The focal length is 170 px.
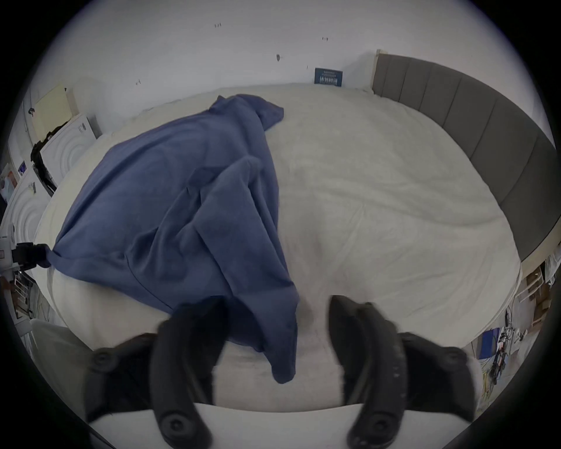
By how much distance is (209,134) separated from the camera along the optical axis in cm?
25.8

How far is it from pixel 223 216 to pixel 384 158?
0.260 meters

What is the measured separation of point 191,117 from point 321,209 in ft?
1.378

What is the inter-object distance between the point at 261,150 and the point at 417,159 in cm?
29.2

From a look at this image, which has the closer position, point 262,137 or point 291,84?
point 262,137

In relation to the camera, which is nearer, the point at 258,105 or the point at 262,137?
the point at 262,137

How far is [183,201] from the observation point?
176mm

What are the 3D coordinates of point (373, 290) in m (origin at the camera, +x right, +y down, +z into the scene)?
(0.080, 0.057, 0.122)

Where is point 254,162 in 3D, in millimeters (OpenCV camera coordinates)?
(-32, -75, 188)

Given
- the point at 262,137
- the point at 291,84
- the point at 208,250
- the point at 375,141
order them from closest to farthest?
the point at 208,250
the point at 262,137
the point at 375,141
the point at 291,84

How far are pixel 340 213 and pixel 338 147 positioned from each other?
0.140 metres

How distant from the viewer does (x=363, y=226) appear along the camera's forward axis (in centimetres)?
15.6

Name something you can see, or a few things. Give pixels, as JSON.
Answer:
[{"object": "grey padded headboard", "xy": [485, 146]}]

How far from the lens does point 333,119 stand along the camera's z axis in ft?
1.029

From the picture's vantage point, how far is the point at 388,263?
0.436 feet

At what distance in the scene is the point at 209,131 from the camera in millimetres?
264

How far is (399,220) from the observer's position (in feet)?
0.517

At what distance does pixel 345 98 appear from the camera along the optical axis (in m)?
0.457
